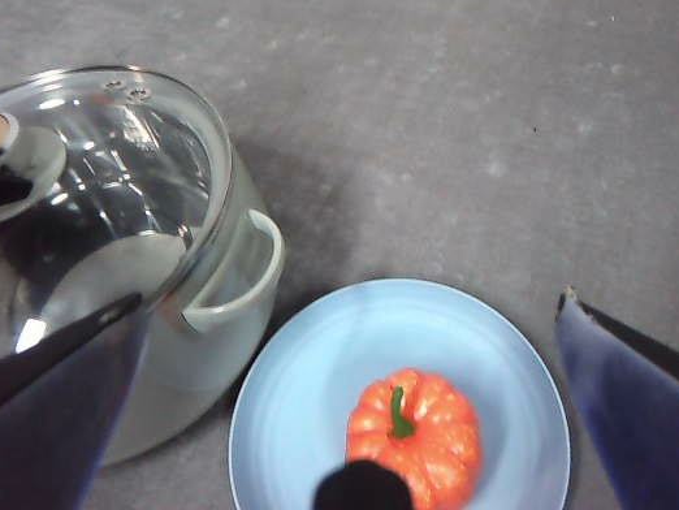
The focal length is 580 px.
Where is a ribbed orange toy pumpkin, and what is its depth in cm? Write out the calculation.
Position in the image: (414, 424)
Edges: (363, 394), (476, 477)
Apparent size = sqrt((476 - 363)^2 + (477 - 394)^2) = 140 px
Real size ≈ 7.3 cm
Depth = focal length * real size / apparent size = 580 * 7.3 / 140 = 30.2 cm
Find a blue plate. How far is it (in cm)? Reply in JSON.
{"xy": [373, 328], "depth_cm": 40.9}
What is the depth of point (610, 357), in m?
0.11
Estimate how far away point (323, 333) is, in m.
0.41
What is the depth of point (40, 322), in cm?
40.3
